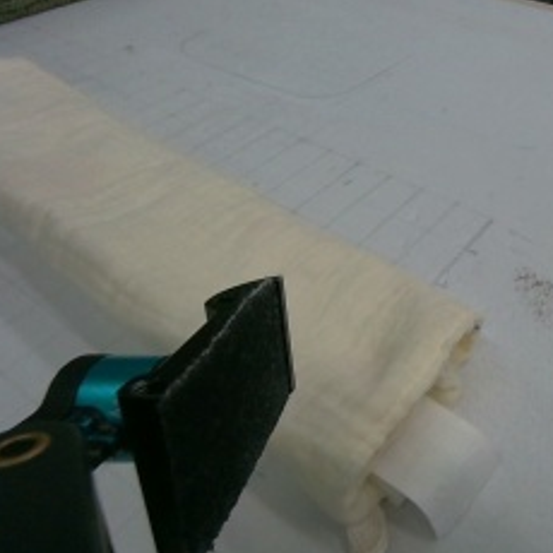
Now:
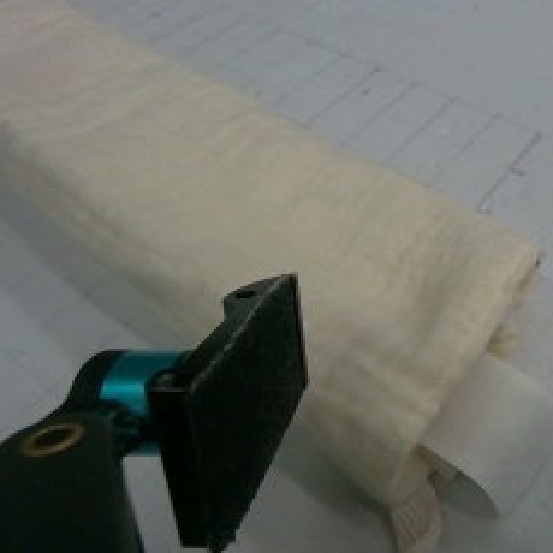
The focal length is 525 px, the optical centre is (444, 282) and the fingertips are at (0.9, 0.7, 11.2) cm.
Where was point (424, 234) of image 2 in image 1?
[385, 303]
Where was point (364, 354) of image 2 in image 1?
[328, 397]
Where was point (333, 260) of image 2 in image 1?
[309, 324]
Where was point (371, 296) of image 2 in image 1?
[337, 353]
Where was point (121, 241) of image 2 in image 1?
[138, 308]
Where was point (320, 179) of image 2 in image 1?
[303, 257]
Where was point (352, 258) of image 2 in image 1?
[325, 322]
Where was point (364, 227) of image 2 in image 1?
[336, 297]
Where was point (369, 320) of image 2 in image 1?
[334, 372]
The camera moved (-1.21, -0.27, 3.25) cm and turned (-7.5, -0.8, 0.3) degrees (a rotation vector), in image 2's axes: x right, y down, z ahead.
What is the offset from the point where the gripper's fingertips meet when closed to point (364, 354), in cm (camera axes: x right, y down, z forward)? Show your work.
Same point in image 1: (328, 397)
Lens distortion: small
Without the rotation = (328, 397) rotated by (7.5, 0.8, -0.3) degrees = (338, 327)
Shift in y = 327 − 354 = -27 px
Pixels from centre = 327 − 282 = 45 px
Depth = (focal length × move down − pixels from centre × move ahead) ÷ shift = (525 × (-0.27) − 45 × 3.25) ÷ (-27) = (-141.75 − 146.25) ÷ (-27) = -288 ÷ (-27) = 10.7 cm
Right of the camera = (x − centre x) × depth ÷ focal length = (364 − 444) × 10.7 ÷ 525 = -1.6 cm
Down from the camera = (y − centre y) × depth ÷ focal length = (354 − 282) × 10.7 ÷ 525 = 1.5 cm
From the fingertips = (right, down, depth) − fingertips = (-1.6, 1.5, 10.7) − (0.9, 0.7, 11.2) = (-2.5, 0.8, -0.5) cm
If I closed now, would that point be between the fingertips? maybe
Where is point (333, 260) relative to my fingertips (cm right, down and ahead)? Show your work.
Same point in image 1: (309, 324)
Lens distortion: small
Without the rotation = (309, 324) rotated by (7.5, 0.8, -0.3) degrees = (317, 256)
Shift in x = 317 − 333 = -16 px
Pixels from centre = 317 − 444 = -127 px
Depth = (focal length × move right − pixels from centre × move ahead) ÷ shift = (525 × (-1.21) − (-127) × 3.25) ÷ (-16) = (-635.25 − (-412.75)) ÷ (-16) = -222.5 ÷ (-16) = 13.9 cm
Right of the camera = (x − centre x) × depth ÷ focal length = (333 − 444) × 13.9 ÷ 525 = -2.9 cm
Down from the camera = (y − centre y) × depth ÷ focal length = (260 − 282) × 13.9 ÷ 525 = -0.6 cm
From the fingertips = (right, down, depth) − fingertips = (-2.9, -0.6, 13.9) − (0.9, 0.7, 11.2) = (-3.8, -1.3, 2.7) cm
If I closed now, would that point be between the fingertips? no
